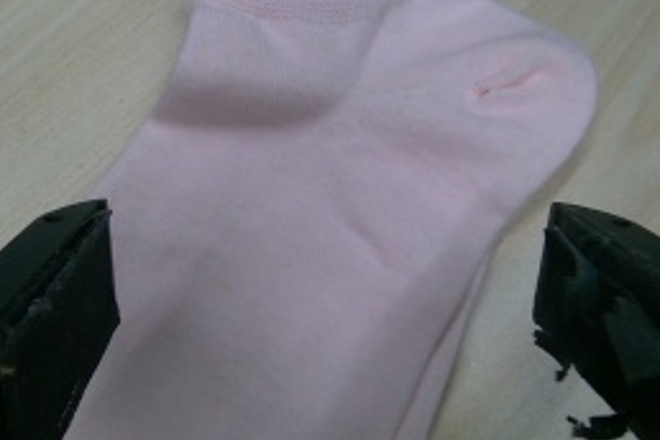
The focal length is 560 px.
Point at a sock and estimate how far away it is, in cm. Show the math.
Location: (372, 113)
Edge pixels: (114, 168), (461, 326)
Apparent size = √((461 − 114)² + (326 − 168)²) = 381 px
True size ≈ 8.8 cm
Distance from the camera = focal length × true size ÷ apparent size = 560 × 8.8 ÷ 381 = 12.9 cm
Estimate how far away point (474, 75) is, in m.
0.143
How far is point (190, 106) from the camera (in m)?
0.140
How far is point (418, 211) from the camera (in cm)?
13.2
